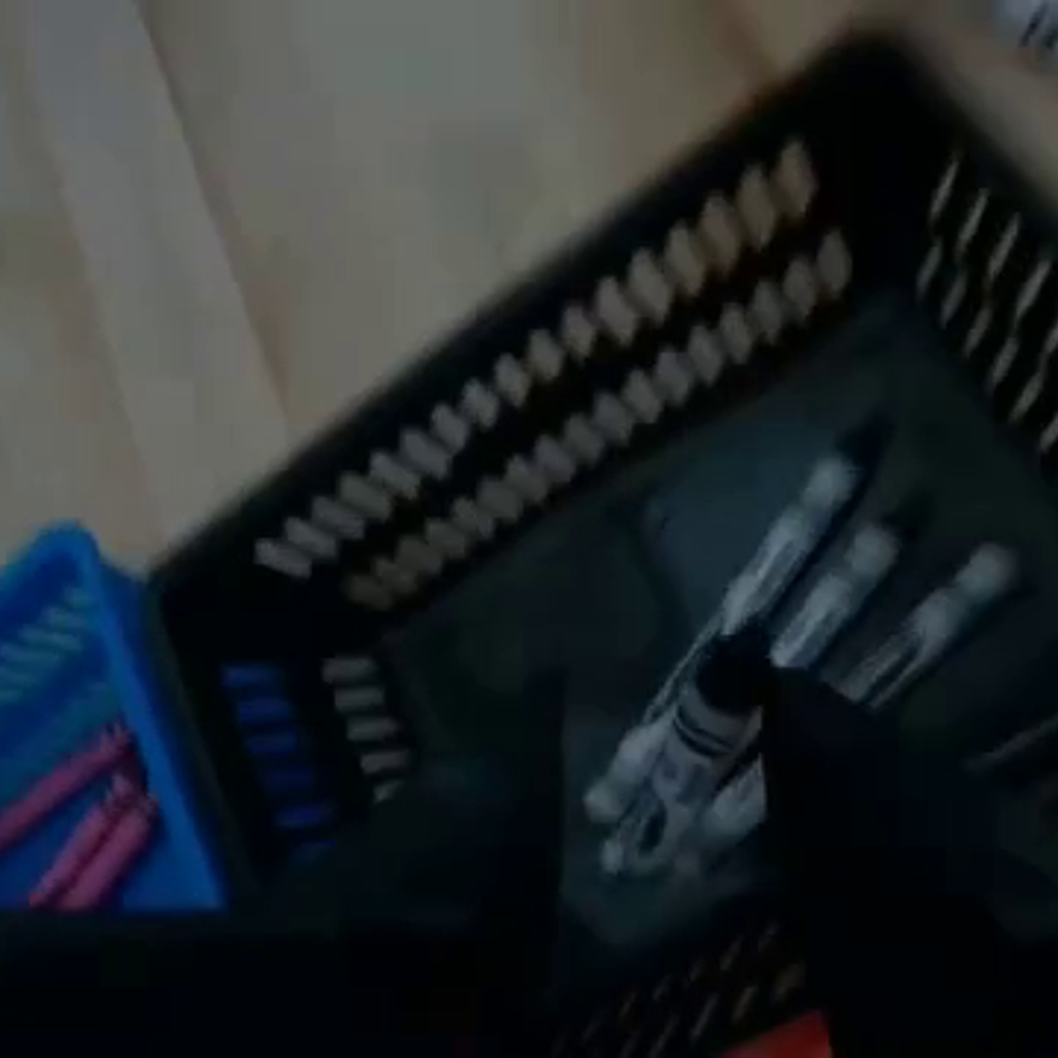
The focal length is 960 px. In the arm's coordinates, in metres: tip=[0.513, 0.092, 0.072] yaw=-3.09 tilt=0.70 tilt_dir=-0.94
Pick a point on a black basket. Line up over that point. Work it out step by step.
Black basket: at (809, 589)
Going straight down, the gripper lands at: (805, 710)
Gap right in the image ≈ 0.002 m
Gap up in the image ≈ 0.021 m
Image right, in the arm's axes = (cos(yaw), sin(yaw)) = (cos(-3.09), sin(-3.09)) = (-0.999, -0.052)
Image up, in the arm's axes = (-sin(yaw), cos(yaw)) = (0.052, -0.999)
Move = gap right × image right + gap up × image up = 0.002 × (-0.999, -0.052) + 0.021 × (0.052, -0.999) = (-0.001, -0.021) m
Target = tip + move = (0.513, 0.092) + (-0.001, -0.021) = (0.512, 0.071) m
Distance to move = √((-0.001)² + (-0.021)²) = 0.021 m
Already lined up (within 0.02 m)? 0.021 ≥ 0.02, so no
